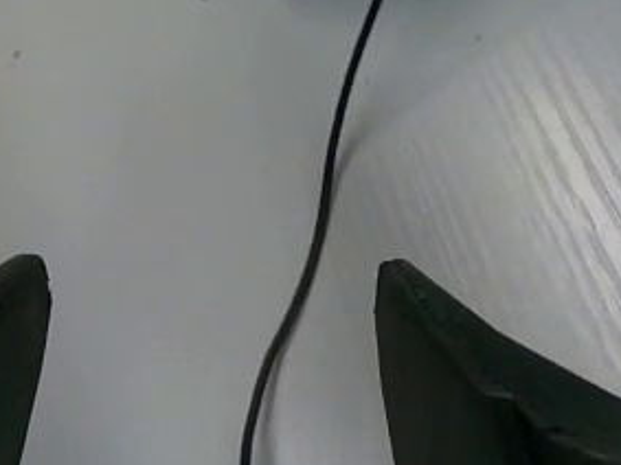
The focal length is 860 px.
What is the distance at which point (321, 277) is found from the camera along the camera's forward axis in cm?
21.6

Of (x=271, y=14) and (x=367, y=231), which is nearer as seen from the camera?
(x=367, y=231)

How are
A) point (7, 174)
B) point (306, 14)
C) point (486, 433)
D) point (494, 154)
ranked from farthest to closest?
1. point (7, 174)
2. point (306, 14)
3. point (494, 154)
4. point (486, 433)

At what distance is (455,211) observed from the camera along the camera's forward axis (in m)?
0.207

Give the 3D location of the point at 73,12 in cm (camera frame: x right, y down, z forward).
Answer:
(-8.3, -7.7, 29.1)

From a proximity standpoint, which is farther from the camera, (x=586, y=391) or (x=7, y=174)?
(x=7, y=174)

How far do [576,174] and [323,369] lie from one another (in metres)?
0.073

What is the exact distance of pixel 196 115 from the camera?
25.1 centimetres

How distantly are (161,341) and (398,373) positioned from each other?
0.113 m

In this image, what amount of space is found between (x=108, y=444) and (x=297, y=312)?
0.062 meters

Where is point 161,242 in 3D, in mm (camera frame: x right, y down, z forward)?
(-42, 3, 241)

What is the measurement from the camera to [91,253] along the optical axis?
25.0 centimetres

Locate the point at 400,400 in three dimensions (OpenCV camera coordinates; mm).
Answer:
(13, 24, 129)

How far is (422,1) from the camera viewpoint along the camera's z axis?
0.757 feet

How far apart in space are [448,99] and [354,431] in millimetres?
84

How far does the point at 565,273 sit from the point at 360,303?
0.047 metres

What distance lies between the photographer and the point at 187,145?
0.249m

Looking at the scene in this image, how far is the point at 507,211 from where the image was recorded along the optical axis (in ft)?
0.662

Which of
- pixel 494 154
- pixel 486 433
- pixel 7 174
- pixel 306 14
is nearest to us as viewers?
pixel 486 433

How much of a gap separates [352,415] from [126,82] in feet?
0.427

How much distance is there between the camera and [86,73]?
0.277 metres

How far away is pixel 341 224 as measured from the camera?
21.9 centimetres

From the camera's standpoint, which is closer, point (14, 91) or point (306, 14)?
point (306, 14)
